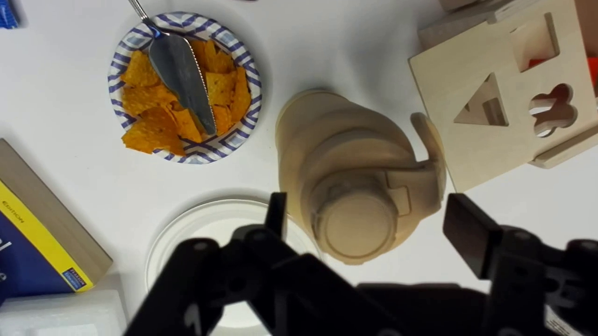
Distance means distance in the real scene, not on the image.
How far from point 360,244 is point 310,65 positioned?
271 millimetres

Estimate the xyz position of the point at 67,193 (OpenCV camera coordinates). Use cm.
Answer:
(-27.6, 2.9, 40.4)

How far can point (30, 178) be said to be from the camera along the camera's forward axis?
0.39 m

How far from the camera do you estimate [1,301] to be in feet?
1.25

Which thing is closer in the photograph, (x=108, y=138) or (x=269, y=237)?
(x=269, y=237)

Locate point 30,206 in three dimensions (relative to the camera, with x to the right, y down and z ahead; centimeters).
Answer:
(-29.0, 3.9, 36.7)

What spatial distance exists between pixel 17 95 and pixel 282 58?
287 mm

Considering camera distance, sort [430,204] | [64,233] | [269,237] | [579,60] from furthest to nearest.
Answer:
[64,233] > [579,60] > [430,204] > [269,237]

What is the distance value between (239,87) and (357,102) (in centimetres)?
13.8

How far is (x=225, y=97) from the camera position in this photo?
1.184 feet

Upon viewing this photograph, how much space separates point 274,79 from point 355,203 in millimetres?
264

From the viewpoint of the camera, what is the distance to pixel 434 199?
0.18 metres

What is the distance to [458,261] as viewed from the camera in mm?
479

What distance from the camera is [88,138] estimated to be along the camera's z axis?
0.39 metres

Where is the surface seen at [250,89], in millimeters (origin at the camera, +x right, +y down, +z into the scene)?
(-53, -83, 354)

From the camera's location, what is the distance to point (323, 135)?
0.20 meters

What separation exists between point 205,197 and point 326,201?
0.29 m

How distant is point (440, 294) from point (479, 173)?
23.8 cm

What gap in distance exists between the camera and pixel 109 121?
0.38 m

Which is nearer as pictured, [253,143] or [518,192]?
[253,143]

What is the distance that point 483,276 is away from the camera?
0.13m

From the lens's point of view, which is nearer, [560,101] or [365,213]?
[365,213]

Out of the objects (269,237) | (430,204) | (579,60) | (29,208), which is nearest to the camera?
(269,237)
